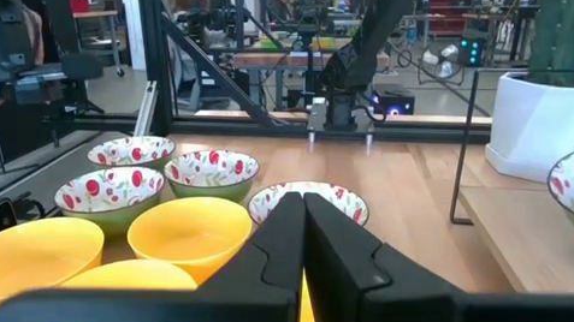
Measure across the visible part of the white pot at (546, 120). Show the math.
Actual span ≈ 13.8 cm
Opposite edges: (535, 181), (554, 86)
Span in pixels = √((554 − 535)² + (181 − 86)²) = 97 px
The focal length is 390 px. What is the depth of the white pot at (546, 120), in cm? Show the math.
Distance from the camera = focal length × actual span ÷ span in pixels = 390 × 13.8 ÷ 97 = 55.5 cm
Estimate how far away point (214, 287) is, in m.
0.06
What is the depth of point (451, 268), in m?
0.37
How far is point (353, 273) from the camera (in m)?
0.06
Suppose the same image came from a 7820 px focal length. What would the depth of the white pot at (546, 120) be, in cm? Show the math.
Distance from the camera = focal length × actual span ÷ span in pixels = 7820 × 13.8 ÷ 97 = 1112.5 cm
